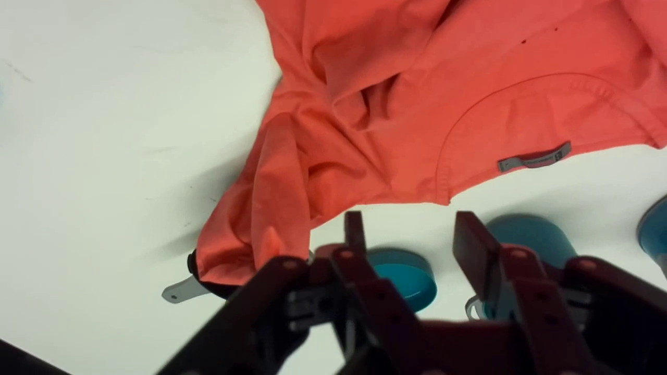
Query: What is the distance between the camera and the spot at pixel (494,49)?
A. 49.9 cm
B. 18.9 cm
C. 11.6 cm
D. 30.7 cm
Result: D
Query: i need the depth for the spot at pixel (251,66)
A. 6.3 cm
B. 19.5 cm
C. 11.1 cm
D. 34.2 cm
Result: D
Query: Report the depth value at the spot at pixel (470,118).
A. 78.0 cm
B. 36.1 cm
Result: B
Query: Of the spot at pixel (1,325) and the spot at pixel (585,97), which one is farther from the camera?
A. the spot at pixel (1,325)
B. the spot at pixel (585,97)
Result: A
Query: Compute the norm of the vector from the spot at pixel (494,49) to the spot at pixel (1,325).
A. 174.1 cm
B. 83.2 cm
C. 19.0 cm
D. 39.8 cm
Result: B
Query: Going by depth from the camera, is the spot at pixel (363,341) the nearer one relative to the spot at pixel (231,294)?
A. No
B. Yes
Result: B
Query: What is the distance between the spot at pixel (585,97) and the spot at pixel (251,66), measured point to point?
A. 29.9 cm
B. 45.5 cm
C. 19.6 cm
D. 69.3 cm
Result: A
